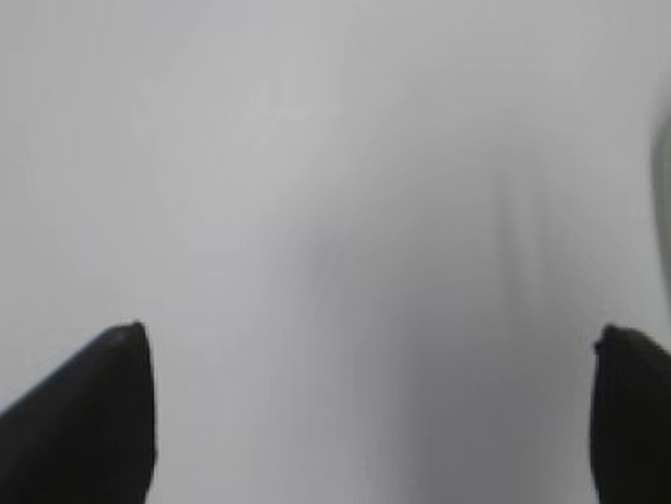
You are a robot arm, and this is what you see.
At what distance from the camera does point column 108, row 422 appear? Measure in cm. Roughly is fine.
10
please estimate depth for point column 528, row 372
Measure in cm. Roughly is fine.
36
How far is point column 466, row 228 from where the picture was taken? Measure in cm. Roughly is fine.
36
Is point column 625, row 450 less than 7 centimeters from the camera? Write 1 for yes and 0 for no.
0
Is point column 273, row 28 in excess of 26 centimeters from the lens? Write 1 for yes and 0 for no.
1
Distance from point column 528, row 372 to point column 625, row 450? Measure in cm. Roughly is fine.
26
